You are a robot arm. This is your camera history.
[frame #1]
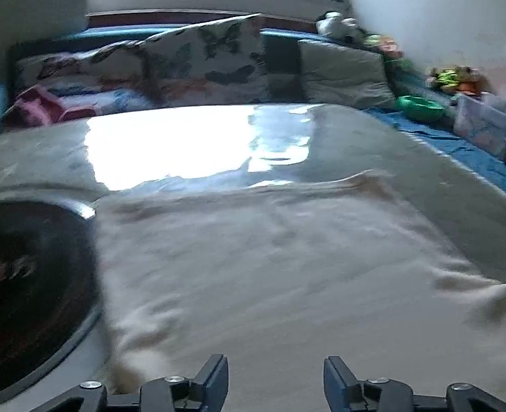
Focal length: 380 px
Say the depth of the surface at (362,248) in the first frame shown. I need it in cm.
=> ~29.4 cm
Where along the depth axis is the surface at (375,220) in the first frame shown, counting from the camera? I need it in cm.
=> ~33.2 cm
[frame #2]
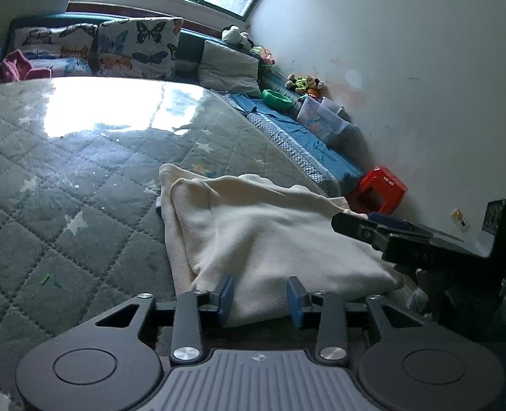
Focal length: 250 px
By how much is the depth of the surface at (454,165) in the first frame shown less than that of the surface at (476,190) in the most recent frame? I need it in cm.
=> 75.3 cm
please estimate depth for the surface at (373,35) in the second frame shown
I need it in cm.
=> ~160.8 cm
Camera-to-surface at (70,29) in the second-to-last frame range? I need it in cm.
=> ~163.5 cm
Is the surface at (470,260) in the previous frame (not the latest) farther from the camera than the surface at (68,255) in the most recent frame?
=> yes
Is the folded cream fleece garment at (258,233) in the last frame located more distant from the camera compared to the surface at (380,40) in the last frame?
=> no
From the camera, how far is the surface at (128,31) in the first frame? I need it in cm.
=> ~170.2 cm
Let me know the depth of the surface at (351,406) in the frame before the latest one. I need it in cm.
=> ~9.4 cm
